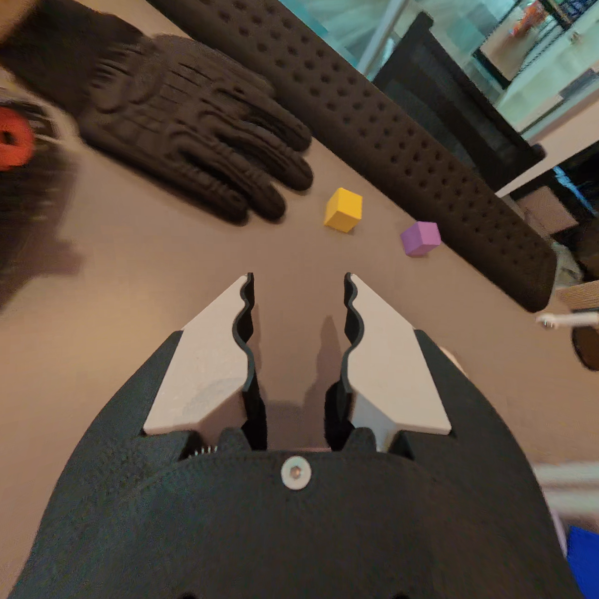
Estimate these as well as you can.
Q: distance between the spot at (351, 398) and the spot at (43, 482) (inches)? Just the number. 6.6
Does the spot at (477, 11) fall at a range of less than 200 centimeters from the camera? no
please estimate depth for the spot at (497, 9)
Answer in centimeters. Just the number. 401.0
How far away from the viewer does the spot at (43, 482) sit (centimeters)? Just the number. 12.8
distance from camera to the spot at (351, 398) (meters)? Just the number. 0.072
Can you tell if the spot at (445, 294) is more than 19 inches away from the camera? no
